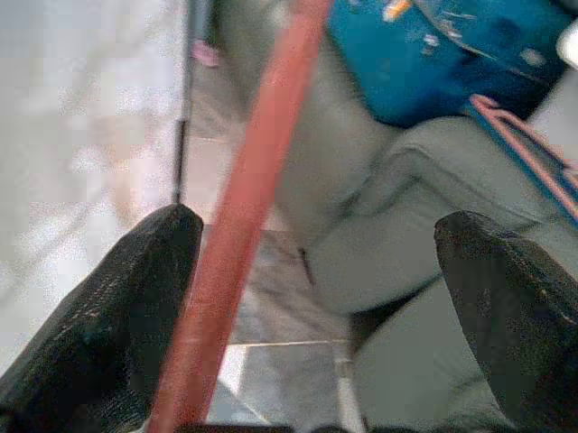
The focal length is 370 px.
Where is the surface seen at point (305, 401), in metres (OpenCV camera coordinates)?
(0.036, 0.394, 0.767)

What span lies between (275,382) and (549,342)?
780mm

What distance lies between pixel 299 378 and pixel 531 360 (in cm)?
79.4

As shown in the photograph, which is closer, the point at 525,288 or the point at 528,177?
the point at 525,288

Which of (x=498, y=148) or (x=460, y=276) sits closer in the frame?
(x=460, y=276)

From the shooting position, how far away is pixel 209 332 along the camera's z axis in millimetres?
75

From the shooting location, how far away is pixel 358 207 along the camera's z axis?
69.1 centimetres

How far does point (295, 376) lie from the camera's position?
78.7cm

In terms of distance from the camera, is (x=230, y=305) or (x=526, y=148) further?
(x=526, y=148)

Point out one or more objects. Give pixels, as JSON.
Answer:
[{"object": "red hanger", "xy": [240, 225]}]

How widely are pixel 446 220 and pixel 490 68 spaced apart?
57.5 cm

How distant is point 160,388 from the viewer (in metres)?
0.070

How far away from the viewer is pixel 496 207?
479 millimetres

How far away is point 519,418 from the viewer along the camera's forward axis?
6.7 centimetres

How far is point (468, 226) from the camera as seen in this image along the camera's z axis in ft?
0.280

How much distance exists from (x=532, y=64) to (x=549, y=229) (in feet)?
0.956

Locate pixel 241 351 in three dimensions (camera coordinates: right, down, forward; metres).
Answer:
(-0.099, 0.291, 0.773)

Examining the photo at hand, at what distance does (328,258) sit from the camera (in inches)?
31.52
